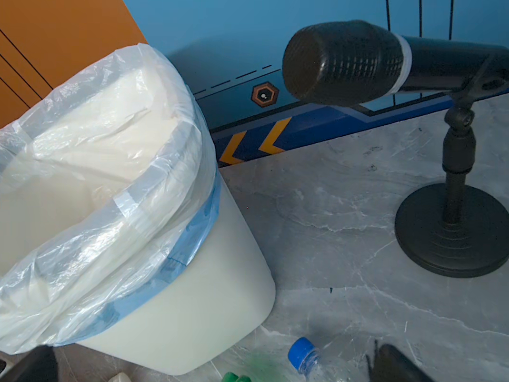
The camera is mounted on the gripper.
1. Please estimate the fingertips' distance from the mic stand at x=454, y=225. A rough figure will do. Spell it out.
Thirty-nine centimetres.
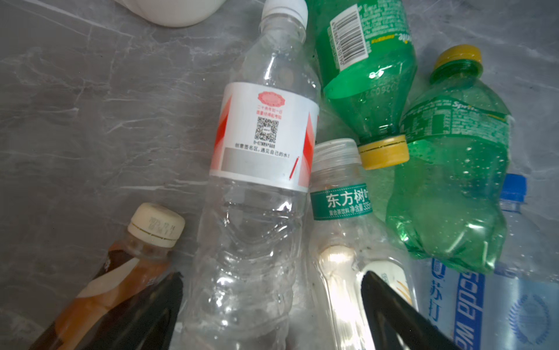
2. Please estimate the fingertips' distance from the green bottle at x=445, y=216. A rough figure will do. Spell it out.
Twelve centimetres.
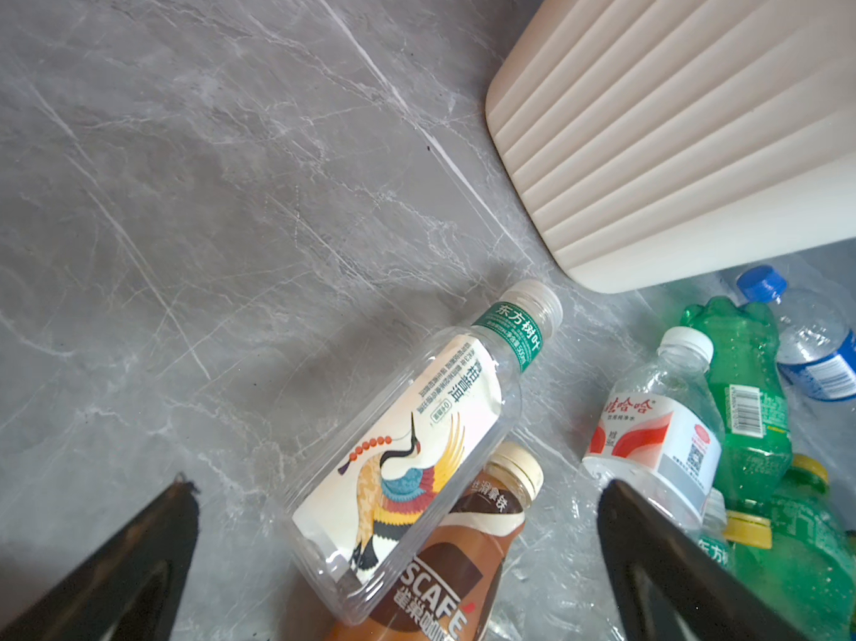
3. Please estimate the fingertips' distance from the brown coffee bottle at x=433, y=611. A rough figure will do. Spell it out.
Thirteen centimetres.
